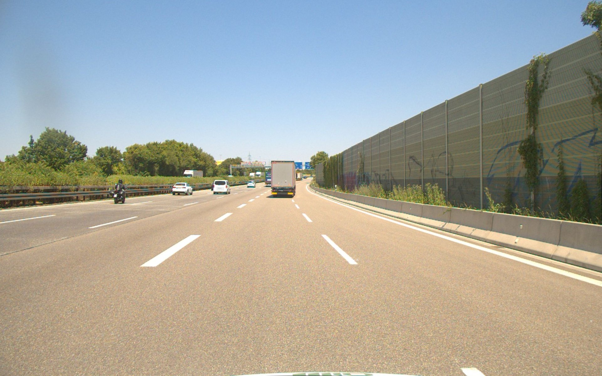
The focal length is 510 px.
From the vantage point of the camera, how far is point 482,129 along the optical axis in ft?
66.6

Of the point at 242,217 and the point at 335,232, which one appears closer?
the point at 335,232

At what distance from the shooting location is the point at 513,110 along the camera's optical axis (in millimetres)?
17755

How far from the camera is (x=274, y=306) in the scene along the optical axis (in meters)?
6.45

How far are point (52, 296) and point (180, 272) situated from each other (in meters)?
2.28

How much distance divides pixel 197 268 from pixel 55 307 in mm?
3250

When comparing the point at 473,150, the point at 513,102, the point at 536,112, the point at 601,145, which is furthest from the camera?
the point at 473,150

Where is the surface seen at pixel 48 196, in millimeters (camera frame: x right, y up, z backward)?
(-16276, -680, -31948)

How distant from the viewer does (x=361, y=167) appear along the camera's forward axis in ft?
158

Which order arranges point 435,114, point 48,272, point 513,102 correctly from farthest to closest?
point 435,114
point 513,102
point 48,272

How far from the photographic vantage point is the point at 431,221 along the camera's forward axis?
800 inches

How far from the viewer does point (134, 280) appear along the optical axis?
8.01 m

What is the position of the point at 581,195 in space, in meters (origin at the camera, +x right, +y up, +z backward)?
(7.50, -0.27, -13.78)

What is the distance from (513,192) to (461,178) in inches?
194

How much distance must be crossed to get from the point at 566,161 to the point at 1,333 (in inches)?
568

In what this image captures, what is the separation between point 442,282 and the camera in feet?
27.0

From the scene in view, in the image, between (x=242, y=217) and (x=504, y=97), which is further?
(x=242, y=217)

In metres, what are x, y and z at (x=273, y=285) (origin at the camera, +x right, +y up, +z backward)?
(-0.50, -1.47, -7.77)

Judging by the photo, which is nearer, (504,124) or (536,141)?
(536,141)

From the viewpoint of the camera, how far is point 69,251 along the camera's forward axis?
11.4 metres

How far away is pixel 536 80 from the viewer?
16.2 metres

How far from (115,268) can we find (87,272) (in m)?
0.55

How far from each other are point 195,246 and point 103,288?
5.28m
